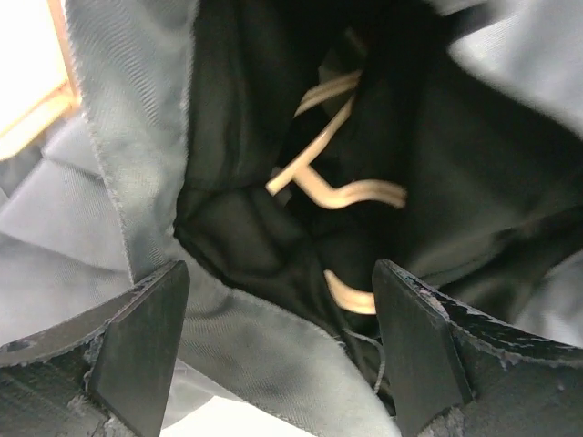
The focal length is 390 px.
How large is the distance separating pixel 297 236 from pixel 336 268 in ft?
0.073

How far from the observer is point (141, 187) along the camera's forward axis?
0.127 m

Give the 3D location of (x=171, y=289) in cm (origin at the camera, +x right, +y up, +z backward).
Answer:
(-3.8, -2.3, -12.5)

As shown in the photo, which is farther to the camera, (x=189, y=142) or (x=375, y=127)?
(x=375, y=127)

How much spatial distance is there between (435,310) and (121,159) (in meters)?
0.098

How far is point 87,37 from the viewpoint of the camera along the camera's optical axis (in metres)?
0.099

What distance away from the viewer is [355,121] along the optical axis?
16.8cm

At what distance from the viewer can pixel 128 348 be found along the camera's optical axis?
0.091 metres

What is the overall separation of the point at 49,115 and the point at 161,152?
26.2 centimetres

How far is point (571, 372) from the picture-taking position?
0.048 m

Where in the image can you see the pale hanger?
(321, 186)

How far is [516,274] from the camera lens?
0.159 meters

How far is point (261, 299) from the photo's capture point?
162mm

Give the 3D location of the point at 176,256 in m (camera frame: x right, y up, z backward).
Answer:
(-0.045, -0.015, -0.154)

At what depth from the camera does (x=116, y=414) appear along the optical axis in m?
0.084

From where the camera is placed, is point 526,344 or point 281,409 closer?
point 526,344

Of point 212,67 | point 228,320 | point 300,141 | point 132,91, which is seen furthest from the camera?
point 300,141

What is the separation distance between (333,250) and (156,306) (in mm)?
88
